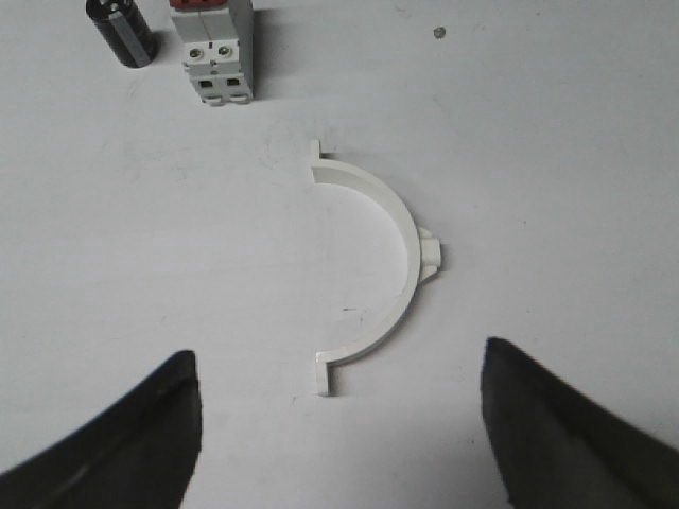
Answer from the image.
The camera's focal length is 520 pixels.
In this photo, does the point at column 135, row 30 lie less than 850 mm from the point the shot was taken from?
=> Yes.
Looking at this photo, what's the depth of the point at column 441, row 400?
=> Approx. 278 mm.
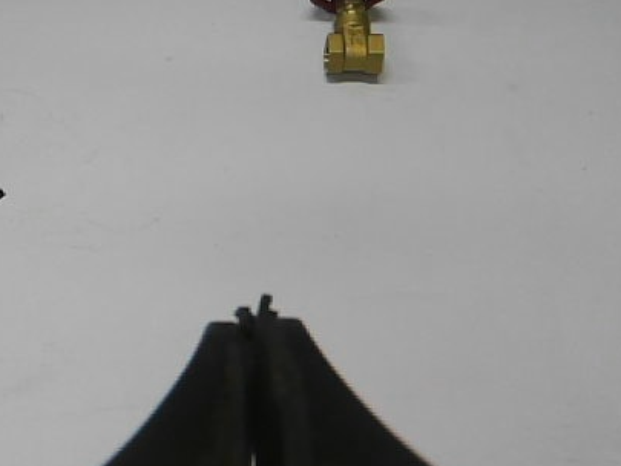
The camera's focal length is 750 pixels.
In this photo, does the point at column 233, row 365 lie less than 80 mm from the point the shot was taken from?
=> No.
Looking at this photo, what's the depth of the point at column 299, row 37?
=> Approx. 488 mm.
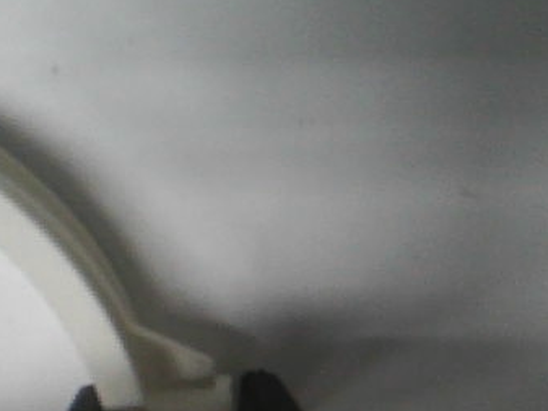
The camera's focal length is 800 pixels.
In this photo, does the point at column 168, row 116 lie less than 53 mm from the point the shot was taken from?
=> No.
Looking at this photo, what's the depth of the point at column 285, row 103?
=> Approx. 125 mm.
